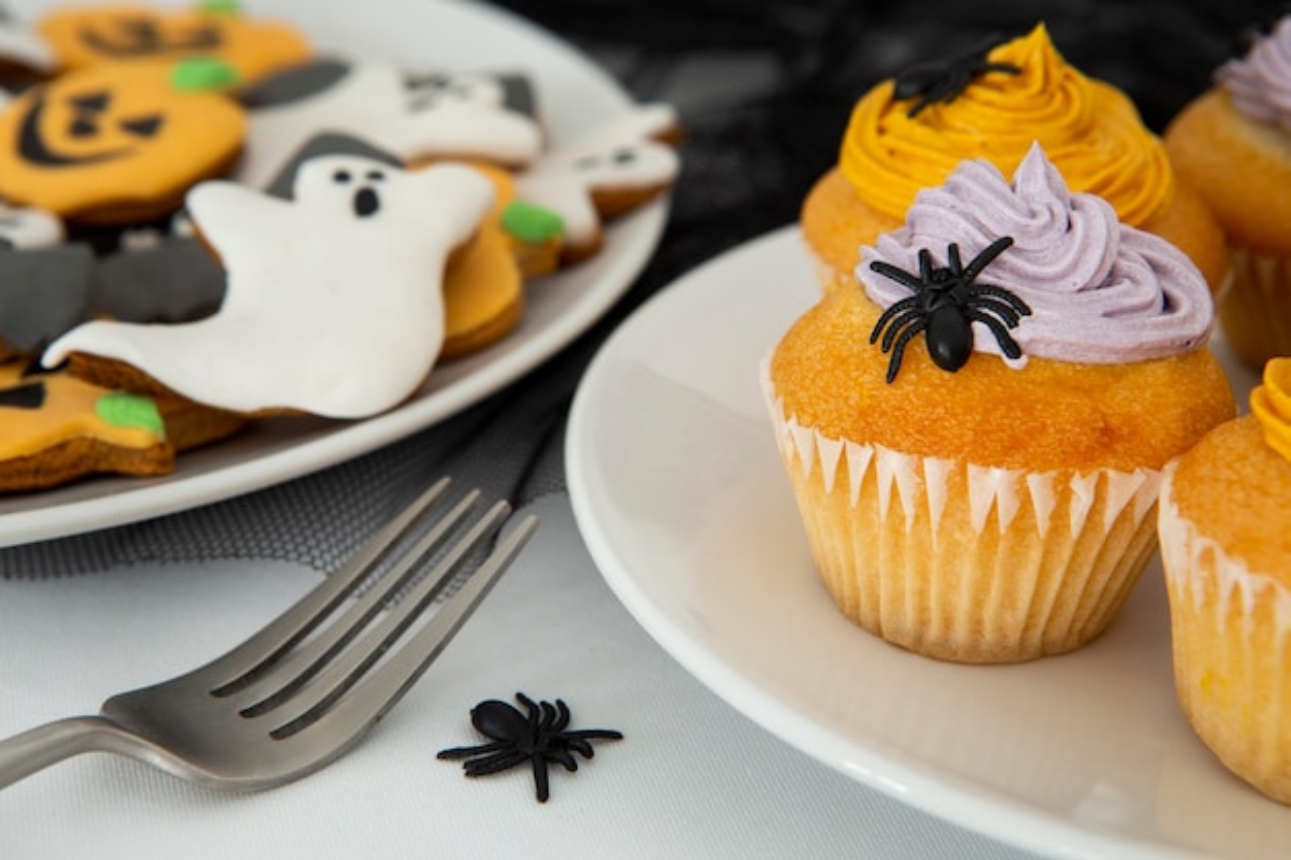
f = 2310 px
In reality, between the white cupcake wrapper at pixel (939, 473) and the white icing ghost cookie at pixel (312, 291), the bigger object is the white icing ghost cookie.
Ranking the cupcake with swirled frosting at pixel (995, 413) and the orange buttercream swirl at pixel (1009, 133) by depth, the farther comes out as the orange buttercream swirl.
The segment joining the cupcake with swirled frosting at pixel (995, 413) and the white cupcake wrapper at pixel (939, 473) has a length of 12 mm.
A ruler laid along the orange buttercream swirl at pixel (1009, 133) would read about 54 mm.
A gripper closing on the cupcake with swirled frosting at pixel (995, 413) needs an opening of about 73 mm.
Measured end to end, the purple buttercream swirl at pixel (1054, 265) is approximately 48 mm.
